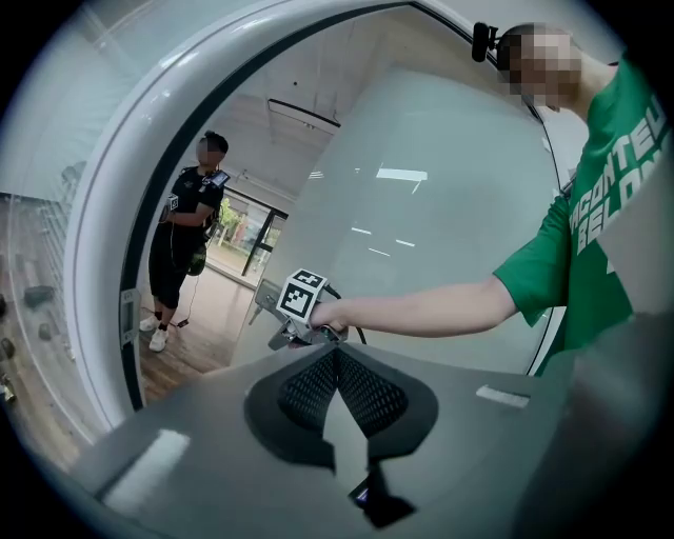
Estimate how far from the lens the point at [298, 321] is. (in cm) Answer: approx. 29 centimeters
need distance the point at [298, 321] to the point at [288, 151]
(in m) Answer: approx. 3.82 meters
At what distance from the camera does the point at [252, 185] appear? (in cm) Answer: approx. 304 centimeters
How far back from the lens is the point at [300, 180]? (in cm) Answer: approx. 314 centimeters
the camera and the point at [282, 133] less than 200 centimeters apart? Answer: no
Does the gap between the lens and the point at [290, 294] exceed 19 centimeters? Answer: yes
